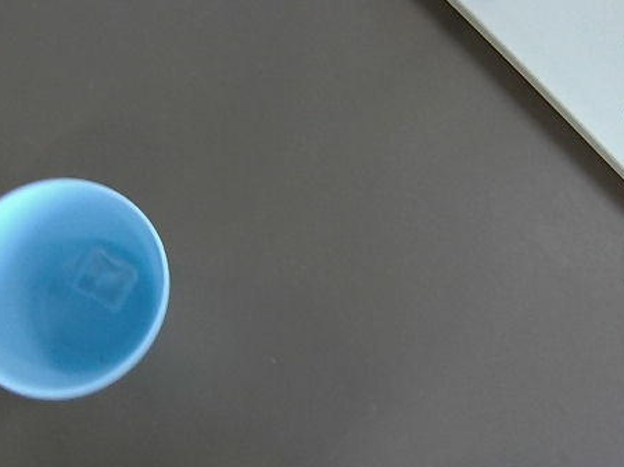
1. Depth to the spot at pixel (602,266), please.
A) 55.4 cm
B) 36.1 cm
B
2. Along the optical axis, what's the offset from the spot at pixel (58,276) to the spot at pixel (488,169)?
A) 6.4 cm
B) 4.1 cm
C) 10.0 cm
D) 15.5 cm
A
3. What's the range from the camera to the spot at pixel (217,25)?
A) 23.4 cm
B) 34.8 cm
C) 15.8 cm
B
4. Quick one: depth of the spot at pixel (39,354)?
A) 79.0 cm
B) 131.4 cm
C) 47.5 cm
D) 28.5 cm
D
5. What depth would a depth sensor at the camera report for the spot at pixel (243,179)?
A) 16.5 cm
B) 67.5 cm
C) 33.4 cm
C
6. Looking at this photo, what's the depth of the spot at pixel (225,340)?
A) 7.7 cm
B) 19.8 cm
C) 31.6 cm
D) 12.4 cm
C
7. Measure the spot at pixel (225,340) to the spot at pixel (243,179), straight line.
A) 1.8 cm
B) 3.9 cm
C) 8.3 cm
C
